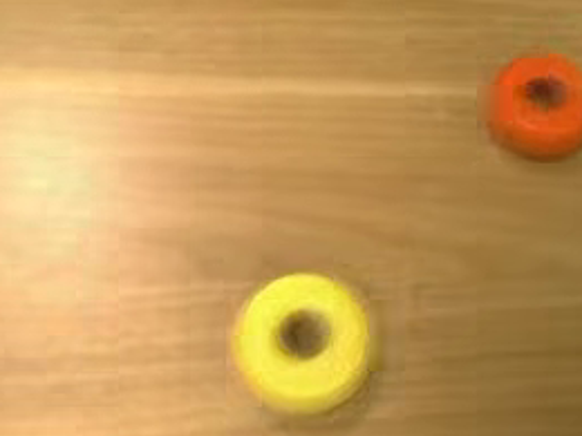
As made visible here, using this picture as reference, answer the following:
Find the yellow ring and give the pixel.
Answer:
(263, 352)

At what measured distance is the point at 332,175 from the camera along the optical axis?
13.80 inches

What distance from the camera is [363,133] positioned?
35.8cm

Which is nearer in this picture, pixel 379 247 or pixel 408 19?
pixel 379 247

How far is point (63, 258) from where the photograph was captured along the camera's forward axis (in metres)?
0.333

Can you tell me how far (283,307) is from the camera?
0.309 m

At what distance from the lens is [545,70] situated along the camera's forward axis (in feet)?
1.147

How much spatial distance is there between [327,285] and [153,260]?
2.70 inches

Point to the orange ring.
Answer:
(515, 124)

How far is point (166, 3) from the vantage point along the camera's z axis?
37.7cm

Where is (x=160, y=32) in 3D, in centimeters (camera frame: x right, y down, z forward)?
(-5.6, -8.0, 37.1)

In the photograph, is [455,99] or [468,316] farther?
[455,99]

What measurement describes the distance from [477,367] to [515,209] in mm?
65

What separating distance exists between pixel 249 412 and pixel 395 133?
0.125m

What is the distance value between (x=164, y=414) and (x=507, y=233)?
0.145m

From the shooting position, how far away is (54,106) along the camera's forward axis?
0.356 meters

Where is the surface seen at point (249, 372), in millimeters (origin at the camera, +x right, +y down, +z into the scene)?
(-14, 52, 303)

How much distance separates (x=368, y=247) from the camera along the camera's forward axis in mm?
340
